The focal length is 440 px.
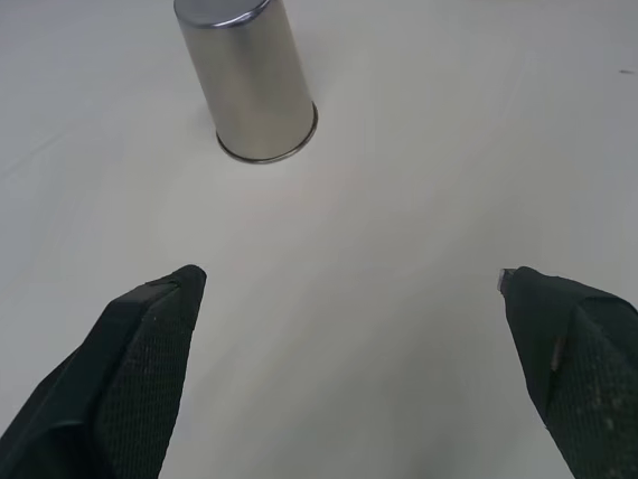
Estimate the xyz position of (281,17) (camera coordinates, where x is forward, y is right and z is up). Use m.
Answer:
(0.204, -0.017, 0.103)

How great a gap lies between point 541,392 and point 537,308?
15mm

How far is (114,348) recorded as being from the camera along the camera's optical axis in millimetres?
63

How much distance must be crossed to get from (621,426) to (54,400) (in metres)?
0.078

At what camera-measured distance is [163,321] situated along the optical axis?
0.077 m

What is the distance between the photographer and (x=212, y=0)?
193 millimetres

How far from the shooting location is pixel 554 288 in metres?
0.079

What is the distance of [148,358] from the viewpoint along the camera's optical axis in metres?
0.070

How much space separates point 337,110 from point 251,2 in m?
0.085

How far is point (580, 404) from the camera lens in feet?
0.227

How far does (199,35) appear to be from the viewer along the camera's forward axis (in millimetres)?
192

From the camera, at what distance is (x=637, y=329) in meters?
0.066

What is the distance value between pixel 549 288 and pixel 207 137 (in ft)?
0.742

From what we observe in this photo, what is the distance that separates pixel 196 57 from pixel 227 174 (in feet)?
0.215

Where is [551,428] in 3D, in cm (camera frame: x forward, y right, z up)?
(7.8, 4.1, -3.4)

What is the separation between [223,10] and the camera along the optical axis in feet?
0.621

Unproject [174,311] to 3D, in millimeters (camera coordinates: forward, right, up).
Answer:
(83, -27, -14)

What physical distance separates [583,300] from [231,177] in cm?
20.5
